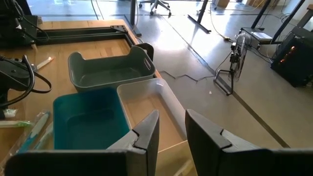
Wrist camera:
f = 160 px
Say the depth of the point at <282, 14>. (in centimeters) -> The point at <282, 14> sits about 417.8 centimeters away.
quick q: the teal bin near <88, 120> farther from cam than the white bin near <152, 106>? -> No.
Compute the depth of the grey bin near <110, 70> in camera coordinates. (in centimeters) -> Close to 49.2 centimeters.
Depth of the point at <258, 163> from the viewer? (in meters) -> The camera is 0.040 meters from the point at <258, 163>.
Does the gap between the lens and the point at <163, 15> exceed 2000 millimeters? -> Yes.
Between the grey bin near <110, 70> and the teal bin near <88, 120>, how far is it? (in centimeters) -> I get 17.6 centimeters.
